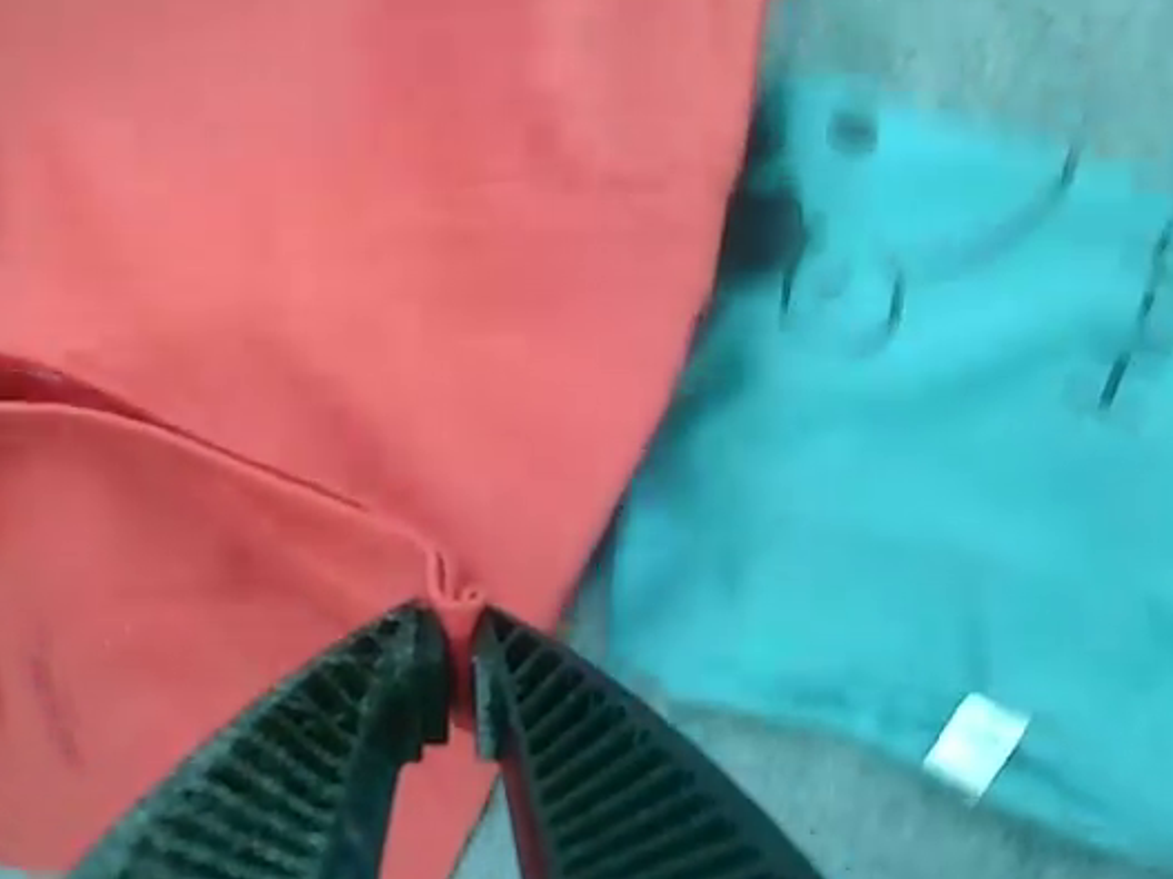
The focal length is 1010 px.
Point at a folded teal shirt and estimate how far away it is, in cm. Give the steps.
Location: (971, 495)
Opposite edges: (903, 758), (1115, 160)
Apparent size = √((1115 − 903)² + (758 − 160)²) = 634 px
Actual size ≈ 13.9 cm
Distance = focal length × actual size / apparent size = 1010 × 13.9 / 634 = 22.1 cm
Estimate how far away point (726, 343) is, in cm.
21.8
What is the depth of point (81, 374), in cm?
21.0
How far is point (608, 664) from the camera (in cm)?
23.6
